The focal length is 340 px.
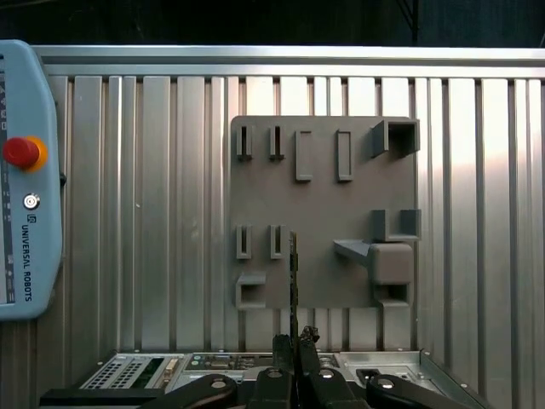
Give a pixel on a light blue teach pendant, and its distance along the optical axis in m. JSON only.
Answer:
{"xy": [25, 169], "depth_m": 0.345}

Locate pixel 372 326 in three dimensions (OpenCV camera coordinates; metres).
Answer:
(0.116, 0.135, 0.386)

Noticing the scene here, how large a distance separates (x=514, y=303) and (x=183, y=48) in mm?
483

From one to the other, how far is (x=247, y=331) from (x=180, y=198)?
0.169 metres

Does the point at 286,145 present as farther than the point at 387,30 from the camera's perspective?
No

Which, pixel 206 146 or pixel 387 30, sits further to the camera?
pixel 387 30

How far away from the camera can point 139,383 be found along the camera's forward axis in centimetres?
30.3

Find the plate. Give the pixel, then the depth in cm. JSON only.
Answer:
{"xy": [324, 205], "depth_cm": 38.0}

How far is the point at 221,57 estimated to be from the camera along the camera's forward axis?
38.6cm

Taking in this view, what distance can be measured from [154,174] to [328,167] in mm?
197

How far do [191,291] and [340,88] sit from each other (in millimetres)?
289

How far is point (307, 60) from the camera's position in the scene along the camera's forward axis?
0.389 meters

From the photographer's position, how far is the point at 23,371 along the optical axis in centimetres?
37.3

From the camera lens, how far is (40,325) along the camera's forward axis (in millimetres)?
377

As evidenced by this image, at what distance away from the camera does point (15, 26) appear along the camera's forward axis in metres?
1.100

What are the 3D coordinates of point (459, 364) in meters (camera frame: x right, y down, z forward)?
(0.218, 0.180, 0.387)

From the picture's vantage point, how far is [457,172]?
0.390 metres

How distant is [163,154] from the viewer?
383 mm

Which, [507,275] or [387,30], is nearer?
[507,275]
